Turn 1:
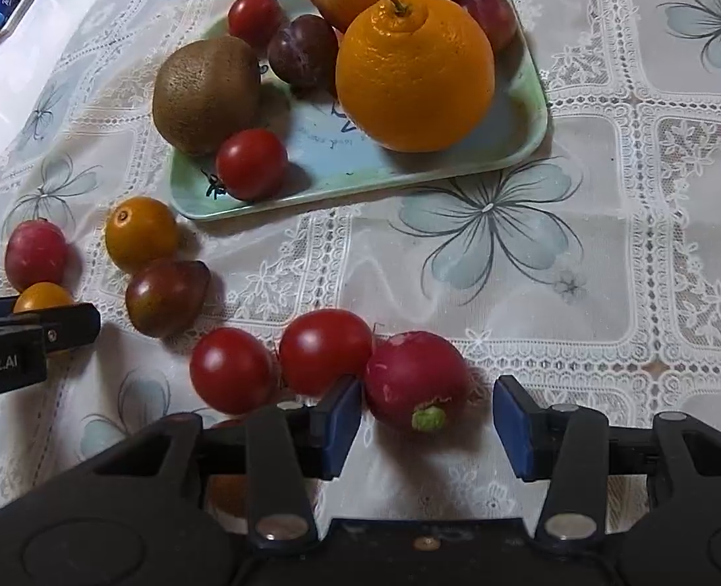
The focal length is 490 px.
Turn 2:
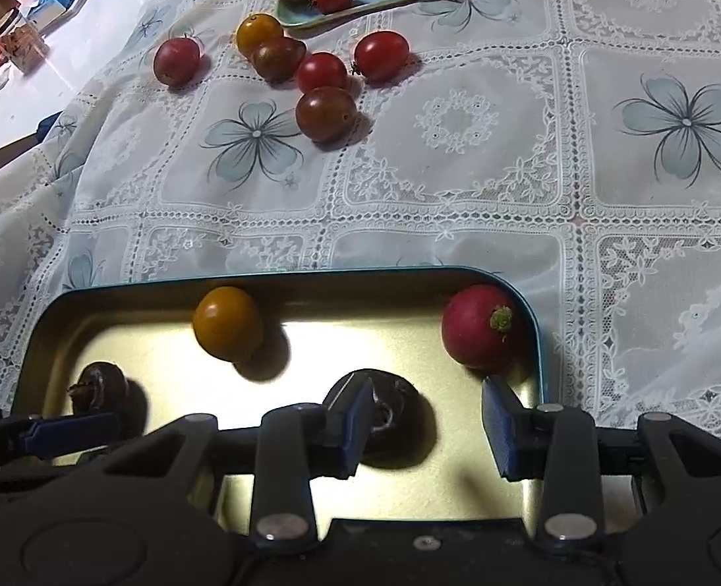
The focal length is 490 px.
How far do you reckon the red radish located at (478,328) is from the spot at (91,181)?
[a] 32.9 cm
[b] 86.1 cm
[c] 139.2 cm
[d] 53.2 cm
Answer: a
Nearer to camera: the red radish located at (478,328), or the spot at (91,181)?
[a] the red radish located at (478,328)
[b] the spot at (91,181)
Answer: a
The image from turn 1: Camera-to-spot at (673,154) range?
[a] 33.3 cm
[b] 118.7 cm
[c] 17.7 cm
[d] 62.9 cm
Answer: c
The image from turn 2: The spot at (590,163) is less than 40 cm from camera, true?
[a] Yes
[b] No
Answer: a
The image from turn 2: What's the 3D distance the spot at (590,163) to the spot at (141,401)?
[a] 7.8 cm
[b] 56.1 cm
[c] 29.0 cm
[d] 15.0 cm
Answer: c
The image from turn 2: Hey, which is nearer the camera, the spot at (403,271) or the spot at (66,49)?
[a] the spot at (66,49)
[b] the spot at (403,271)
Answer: b
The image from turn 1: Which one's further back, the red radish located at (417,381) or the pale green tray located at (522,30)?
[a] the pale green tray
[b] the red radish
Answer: a
